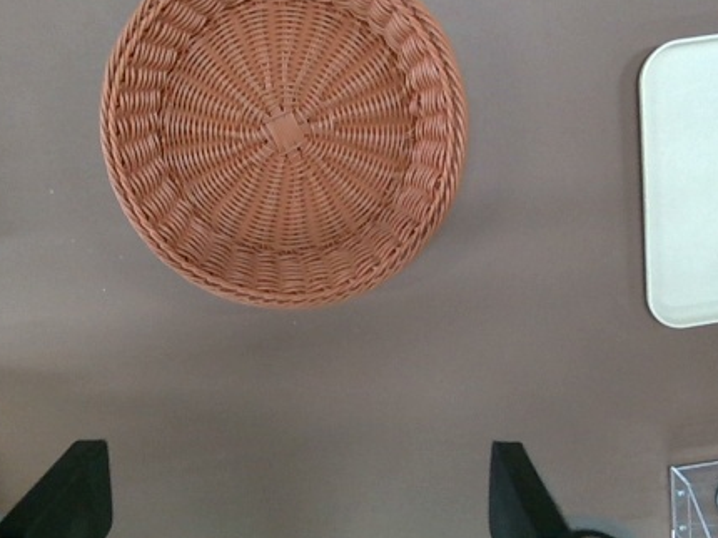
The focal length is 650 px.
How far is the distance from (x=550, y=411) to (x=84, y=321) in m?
0.46

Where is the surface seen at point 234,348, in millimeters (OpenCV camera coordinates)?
(-118, 75, 618)

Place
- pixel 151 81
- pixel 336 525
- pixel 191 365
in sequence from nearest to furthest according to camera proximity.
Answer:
1. pixel 151 81
2. pixel 191 365
3. pixel 336 525

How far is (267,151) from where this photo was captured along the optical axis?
1.846ft

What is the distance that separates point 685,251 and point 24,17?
62.5 cm

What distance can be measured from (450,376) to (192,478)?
10.87 inches

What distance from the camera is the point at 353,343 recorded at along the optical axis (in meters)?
0.62

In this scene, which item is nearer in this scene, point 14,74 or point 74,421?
point 14,74

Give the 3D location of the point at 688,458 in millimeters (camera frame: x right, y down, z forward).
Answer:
(337, 193, 669)

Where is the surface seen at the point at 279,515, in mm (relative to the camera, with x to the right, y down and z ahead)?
(-81, 251, 668)

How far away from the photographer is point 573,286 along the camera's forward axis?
24.21 inches

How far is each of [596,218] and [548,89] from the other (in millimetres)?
127

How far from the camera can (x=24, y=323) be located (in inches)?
23.75

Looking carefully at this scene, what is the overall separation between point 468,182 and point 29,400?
466 mm

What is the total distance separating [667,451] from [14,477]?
0.66 m

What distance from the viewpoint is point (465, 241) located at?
1.965ft

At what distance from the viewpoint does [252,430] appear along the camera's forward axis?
2.106 feet

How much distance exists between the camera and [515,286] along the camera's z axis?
2.010 ft

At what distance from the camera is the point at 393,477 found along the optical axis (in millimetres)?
661

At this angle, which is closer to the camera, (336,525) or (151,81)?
(151,81)

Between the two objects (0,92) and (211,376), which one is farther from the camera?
(211,376)

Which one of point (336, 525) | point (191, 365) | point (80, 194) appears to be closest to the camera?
point (80, 194)

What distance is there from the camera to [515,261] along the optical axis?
23.86 inches
